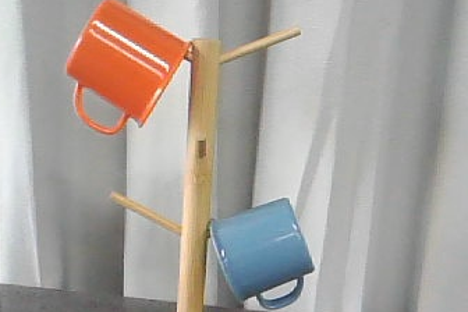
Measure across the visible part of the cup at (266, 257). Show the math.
Real size ≈ 6.7 cm
Edge pixels: (223, 272), (305, 244)
Apparent size = sqrt((305 - 223)^2 + (272 - 244)^2) = 87 px
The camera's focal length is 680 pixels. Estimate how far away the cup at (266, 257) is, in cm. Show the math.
Depth = focal length * real size / apparent size = 680 * 6.7 / 87 = 52.4 cm
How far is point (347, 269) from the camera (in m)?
0.718
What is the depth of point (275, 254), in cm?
53.1
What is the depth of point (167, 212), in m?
0.695
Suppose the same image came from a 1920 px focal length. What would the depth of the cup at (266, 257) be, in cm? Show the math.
Depth = focal length * real size / apparent size = 1920 * 6.7 / 87 = 147.9 cm
